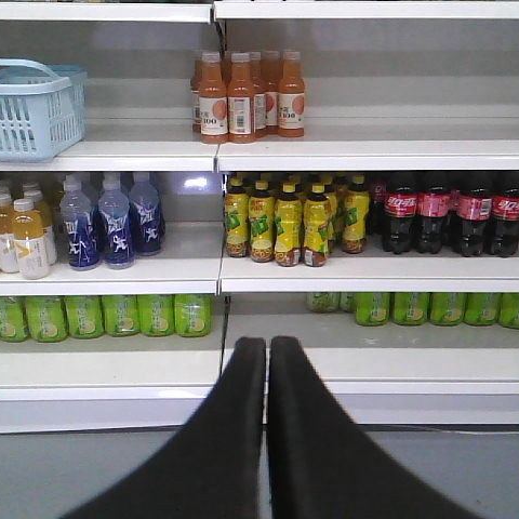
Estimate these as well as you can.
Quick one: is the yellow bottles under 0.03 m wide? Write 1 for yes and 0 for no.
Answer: 0
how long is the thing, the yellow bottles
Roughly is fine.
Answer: Roughly 0.2 m.
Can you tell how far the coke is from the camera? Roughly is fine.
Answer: Estimated at 1.3 m.
